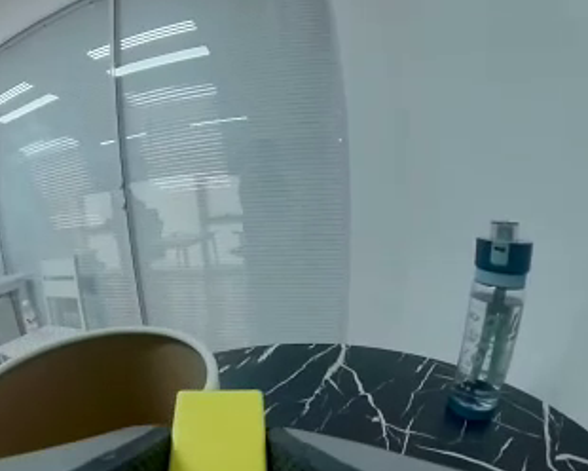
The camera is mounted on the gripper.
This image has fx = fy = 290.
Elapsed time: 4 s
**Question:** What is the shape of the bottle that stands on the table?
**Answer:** The bottle is tall and roughly cylindrical.

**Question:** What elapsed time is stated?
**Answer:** The stated elapsed time is 4 seconds.

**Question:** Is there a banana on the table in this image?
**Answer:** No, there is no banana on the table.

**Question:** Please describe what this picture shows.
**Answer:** The picture shows a yellow block at the gripper, a container with a pale rim and brown interior, and a transparent bottle with a blue cap on a black marble-patterned table, with a glass partition and a pale wall behind.

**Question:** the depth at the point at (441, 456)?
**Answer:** 27.6 centimeters.

